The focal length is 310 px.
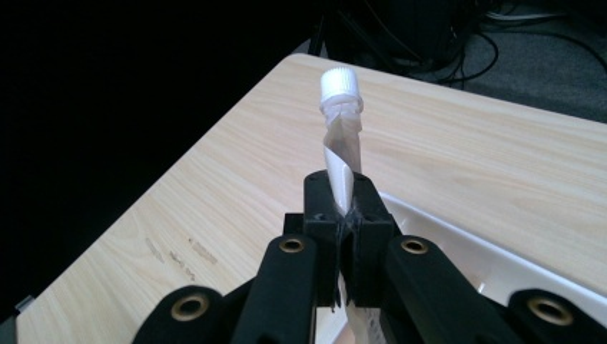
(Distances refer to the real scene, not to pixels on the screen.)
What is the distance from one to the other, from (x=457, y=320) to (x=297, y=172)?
311mm

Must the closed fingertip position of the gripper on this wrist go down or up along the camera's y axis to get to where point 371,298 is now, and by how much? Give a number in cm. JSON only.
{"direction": "down", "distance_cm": 2.5}

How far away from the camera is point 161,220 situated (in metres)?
0.376

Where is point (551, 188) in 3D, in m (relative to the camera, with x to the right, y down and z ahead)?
(0.214, 0.014, 0.266)

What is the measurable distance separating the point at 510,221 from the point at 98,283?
424mm

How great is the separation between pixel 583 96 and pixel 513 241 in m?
1.199

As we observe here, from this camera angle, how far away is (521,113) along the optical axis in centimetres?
31.7

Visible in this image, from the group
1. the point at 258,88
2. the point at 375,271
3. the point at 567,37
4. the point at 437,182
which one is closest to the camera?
the point at 375,271

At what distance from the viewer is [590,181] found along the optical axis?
0.856 feet

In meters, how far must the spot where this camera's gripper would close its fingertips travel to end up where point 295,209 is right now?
0.219

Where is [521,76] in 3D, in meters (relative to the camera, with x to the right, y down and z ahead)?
(0.854, -0.371, 1.206)

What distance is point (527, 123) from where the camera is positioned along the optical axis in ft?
1.013

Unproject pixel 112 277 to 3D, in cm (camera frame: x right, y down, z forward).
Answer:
(-21.4, 11.9, 34.8)

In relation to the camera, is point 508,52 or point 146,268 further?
point 508,52

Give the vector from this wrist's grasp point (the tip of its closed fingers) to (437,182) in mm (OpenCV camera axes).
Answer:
(121, 4, 187)

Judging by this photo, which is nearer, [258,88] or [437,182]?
[437,182]

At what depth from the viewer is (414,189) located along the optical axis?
0.993ft

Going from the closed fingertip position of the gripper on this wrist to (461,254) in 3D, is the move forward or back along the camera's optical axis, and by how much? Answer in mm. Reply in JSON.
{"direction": "forward", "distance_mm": 76}

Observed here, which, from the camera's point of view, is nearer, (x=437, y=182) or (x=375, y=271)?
(x=375, y=271)

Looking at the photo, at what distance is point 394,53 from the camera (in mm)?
1322

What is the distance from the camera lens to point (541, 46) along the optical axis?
1256 millimetres

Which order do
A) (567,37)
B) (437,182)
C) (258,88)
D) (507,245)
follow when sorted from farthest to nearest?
(567,37) → (258,88) → (437,182) → (507,245)

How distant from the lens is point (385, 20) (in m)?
1.232

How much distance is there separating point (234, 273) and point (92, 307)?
167mm

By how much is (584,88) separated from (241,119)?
128.8cm

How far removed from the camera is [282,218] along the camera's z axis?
32.7 cm

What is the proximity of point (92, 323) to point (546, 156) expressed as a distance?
1.560 feet
